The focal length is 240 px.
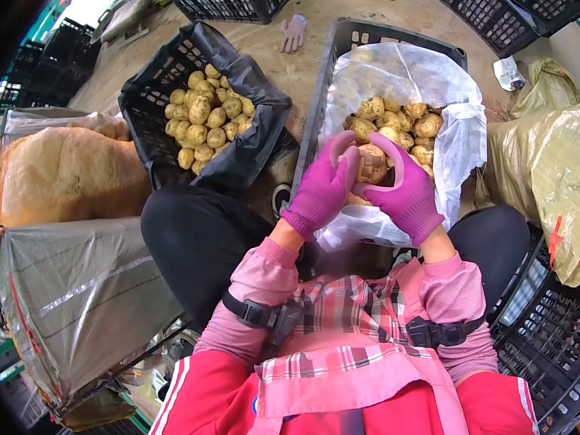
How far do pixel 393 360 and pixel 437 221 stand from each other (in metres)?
0.18

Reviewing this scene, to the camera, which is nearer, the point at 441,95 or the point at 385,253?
the point at 441,95

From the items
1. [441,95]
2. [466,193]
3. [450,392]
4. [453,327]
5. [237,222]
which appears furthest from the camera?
[466,193]

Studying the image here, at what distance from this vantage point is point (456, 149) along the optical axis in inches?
15.44

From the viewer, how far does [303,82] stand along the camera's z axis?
712mm

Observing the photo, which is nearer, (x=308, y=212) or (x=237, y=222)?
(x=308, y=212)

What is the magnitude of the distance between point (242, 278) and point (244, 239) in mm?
78

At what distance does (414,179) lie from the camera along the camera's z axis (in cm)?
26.6

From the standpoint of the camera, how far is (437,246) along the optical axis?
0.26 metres

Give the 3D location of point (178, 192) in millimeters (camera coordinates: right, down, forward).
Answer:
(-162, -37, 313)

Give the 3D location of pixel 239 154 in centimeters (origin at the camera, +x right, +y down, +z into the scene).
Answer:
(-10.7, -13.1, 47.9)

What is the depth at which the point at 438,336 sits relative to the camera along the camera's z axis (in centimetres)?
26.4

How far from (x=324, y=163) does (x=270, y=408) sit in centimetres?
29.9

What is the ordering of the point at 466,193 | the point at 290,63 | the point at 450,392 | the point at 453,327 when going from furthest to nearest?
1. the point at 290,63
2. the point at 466,193
3. the point at 453,327
4. the point at 450,392

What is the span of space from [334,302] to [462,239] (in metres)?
0.25

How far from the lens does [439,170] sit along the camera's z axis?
449mm

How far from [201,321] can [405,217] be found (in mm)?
352

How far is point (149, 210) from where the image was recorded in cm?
30.6

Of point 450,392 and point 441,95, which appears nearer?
point 450,392

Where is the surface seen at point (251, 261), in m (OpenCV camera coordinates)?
(-0.053, 0.058, 0.313)

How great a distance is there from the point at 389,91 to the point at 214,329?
587mm

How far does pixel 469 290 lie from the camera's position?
9.32 inches

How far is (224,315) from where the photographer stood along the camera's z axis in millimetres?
310
